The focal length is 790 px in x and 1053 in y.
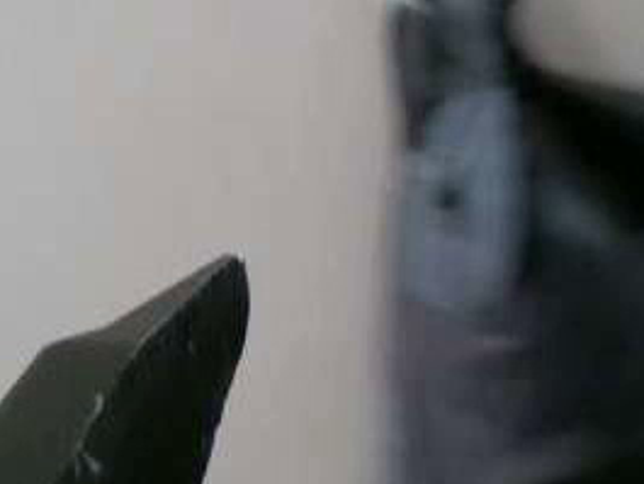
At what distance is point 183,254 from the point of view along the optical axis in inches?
18.98

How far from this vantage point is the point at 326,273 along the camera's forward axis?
1.421ft

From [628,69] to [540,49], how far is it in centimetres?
3.9

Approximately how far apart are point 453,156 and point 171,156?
0.675 ft

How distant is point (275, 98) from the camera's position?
1.382 ft

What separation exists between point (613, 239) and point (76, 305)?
1.182ft

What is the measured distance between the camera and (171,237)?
0.484 m

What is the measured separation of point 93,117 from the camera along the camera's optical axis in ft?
1.609

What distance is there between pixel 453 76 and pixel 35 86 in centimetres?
29.3

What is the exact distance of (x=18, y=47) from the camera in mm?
506

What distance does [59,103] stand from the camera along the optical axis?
1.646 ft

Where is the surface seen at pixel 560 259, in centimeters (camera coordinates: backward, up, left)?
(-30.2, -0.5, -9.4)

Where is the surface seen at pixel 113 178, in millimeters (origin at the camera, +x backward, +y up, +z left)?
(-495, 27, 117)

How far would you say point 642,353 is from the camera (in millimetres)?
297

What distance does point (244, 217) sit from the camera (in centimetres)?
45.2

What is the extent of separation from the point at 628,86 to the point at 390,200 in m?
0.129

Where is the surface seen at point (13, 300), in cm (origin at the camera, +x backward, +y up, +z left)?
(-57.0, -2.9, 19.7)

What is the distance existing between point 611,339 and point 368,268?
149mm
